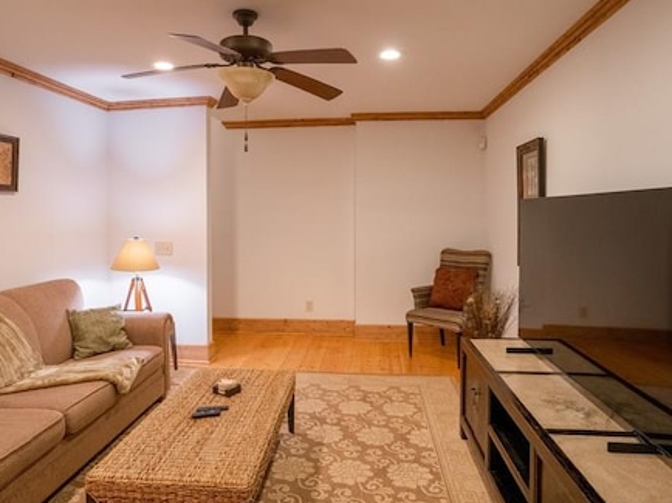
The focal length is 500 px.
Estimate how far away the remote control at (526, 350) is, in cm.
276.5
